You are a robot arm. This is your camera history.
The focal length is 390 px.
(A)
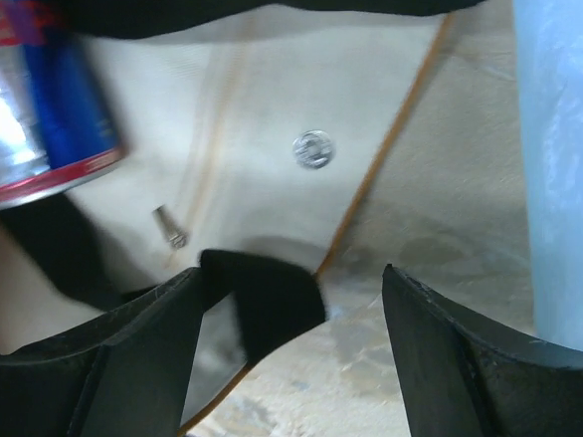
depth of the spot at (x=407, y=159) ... 5 inches
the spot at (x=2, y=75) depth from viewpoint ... 5 inches
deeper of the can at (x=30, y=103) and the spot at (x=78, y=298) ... the spot at (x=78, y=298)
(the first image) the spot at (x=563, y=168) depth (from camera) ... 5 inches
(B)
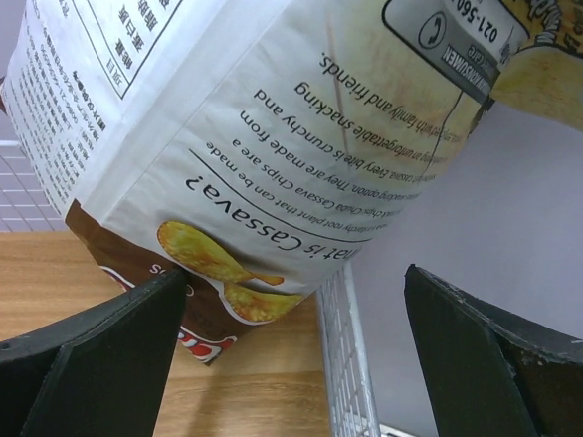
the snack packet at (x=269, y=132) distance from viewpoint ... 4 inches
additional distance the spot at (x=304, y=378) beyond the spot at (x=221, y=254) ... 3 inches
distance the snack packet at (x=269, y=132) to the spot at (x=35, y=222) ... 8 inches
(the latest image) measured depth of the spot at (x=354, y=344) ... 6 inches
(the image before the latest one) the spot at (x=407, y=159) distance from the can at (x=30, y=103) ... 5 inches
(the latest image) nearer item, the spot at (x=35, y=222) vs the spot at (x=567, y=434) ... the spot at (x=567, y=434)
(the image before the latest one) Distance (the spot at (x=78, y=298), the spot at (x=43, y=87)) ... 4 inches
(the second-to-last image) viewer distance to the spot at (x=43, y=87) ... 5 inches
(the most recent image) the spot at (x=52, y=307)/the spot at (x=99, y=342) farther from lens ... the spot at (x=52, y=307)
